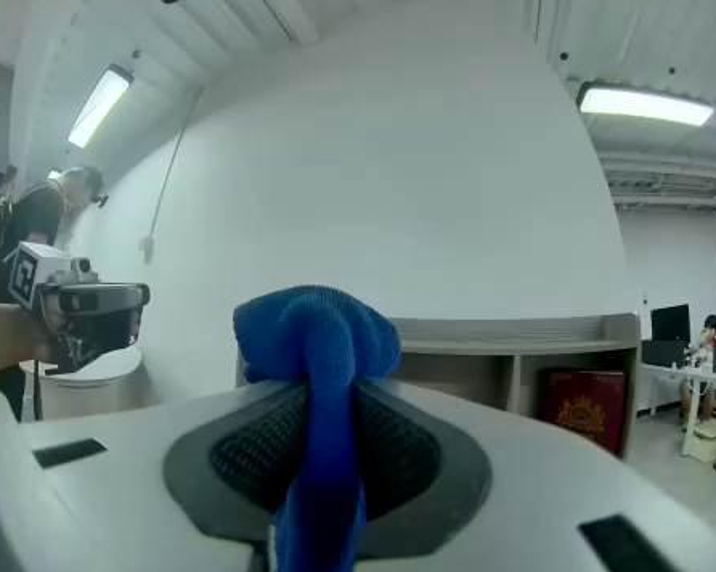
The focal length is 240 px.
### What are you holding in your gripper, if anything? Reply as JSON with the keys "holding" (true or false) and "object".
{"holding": true, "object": "blue cloth"}

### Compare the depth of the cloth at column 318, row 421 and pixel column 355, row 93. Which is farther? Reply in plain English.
Pixel column 355, row 93.

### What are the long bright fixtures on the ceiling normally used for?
Lighting the room

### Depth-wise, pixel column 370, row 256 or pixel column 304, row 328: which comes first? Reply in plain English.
Pixel column 304, row 328 is the nearer one.

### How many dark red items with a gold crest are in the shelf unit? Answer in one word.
One

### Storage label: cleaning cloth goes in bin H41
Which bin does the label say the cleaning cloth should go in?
Bin H41

